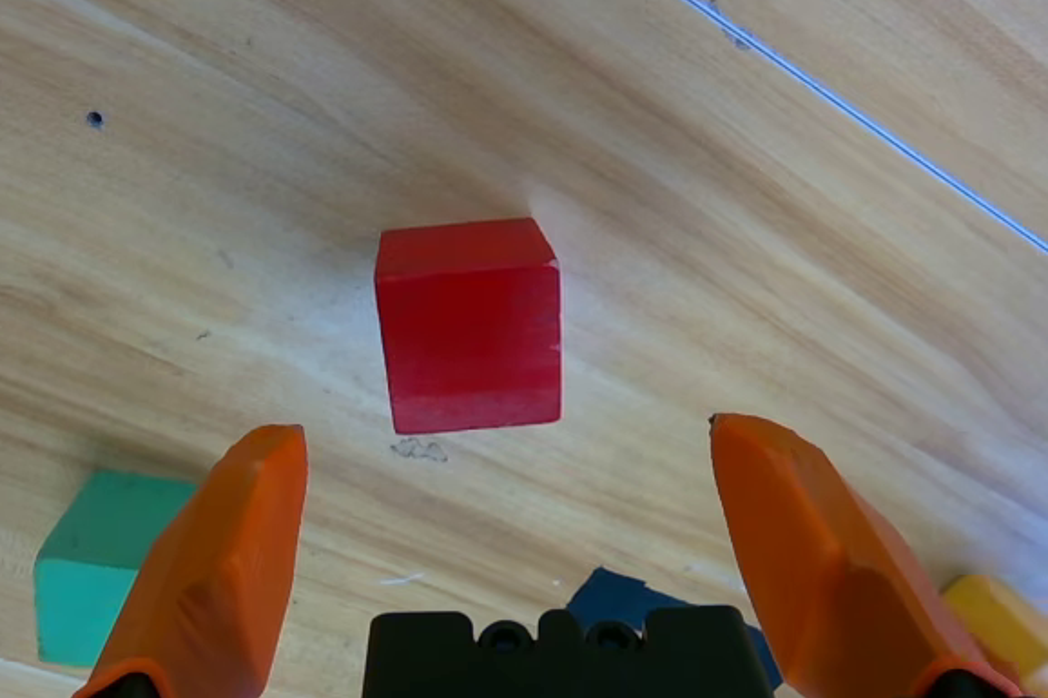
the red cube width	40 mm
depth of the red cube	158 mm
